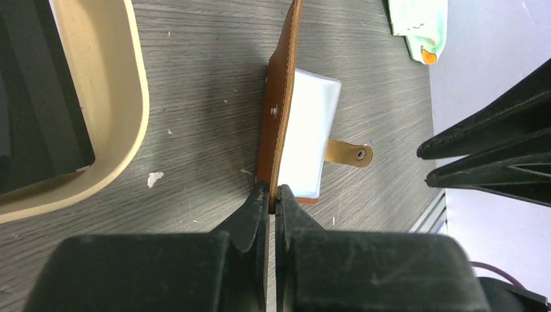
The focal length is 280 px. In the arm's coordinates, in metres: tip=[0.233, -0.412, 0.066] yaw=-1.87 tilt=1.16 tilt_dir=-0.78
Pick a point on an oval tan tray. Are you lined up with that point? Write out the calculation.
Oval tan tray: pixel (96, 23)
Going straight down, the gripper lands at: (216, 189)
Error right in the picture ≈ -0.076 m
Error up in the picture ≈ 0.075 m
Picture right, in the arm's axes = (cos(yaw), sin(yaw)) = (cos(-1.87), sin(-1.87)) = (-0.295, -0.956)
Picture up, in the arm's axes = (-sin(yaw), cos(yaw)) = (0.956, -0.295)
Move = error right · picture right + error up · picture up = -0.076 · (-0.295, -0.956) + 0.075 · (0.956, -0.295) = (0.094, 0.051) m
Target = tip + move = (0.233, -0.412) + (0.094, 0.051) = (0.327, -0.361) m
Distance to move = √(0.094² + 0.051²) = 0.107 m
Lined up (within 0.02 m)? 0.107 ≥ 0.02, so no
